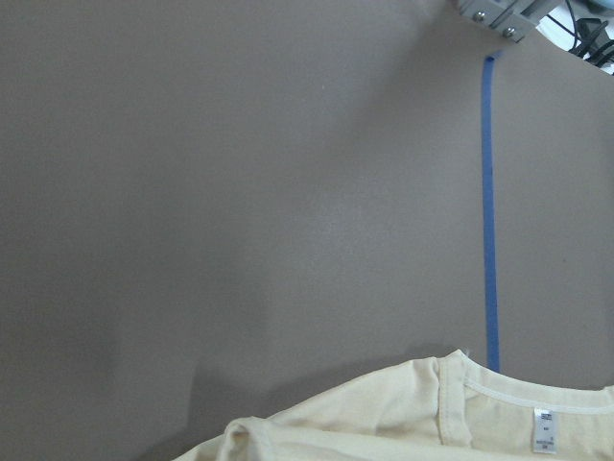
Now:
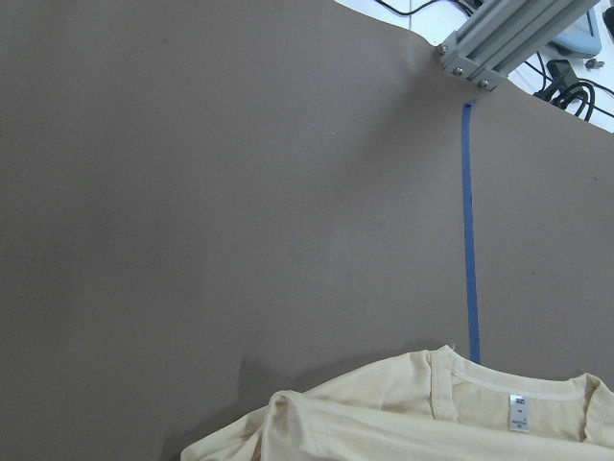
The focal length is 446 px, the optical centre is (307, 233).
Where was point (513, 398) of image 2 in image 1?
[538, 413]
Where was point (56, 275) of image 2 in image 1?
out of view
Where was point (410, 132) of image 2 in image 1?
[419, 88]
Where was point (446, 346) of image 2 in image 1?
[458, 351]
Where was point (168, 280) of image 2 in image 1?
[99, 271]
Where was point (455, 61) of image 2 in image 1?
[476, 4]
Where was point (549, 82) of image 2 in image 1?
[579, 41]
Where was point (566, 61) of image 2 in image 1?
[597, 21]
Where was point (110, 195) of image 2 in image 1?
[24, 159]
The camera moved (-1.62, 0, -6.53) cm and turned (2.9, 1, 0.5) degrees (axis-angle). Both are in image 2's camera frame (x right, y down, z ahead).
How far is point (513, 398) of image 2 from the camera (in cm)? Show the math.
Match in image 1: (538, 413)
Lens distortion: small
With the camera's turn undone = (538, 413) rotated by (-2.9, -1, -0.5) degrees = (535, 436)
Disparity in y = 436 - 398 = 38 px
Pixels from centre = 436 - 233 = 203 px
Depth = (focal length * move down - pixels from centre * move ahead) / disparity = (446 * 0 - 203 * (-6.53)) / 38 = (0 - (-1325.59)) / 38 = 1325.59 / 38 = 34.9 cm
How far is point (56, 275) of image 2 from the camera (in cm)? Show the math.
Match in image 1: out of view, so can't triangulate
Estimated depth ~ 24.7 cm
